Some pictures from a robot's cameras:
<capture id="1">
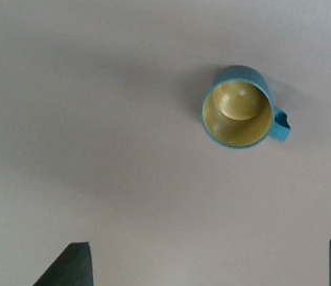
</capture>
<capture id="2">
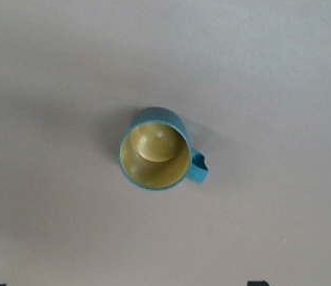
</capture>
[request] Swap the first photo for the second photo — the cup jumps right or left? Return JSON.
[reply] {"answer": "left"}
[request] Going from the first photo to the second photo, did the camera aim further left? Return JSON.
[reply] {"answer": "no"}
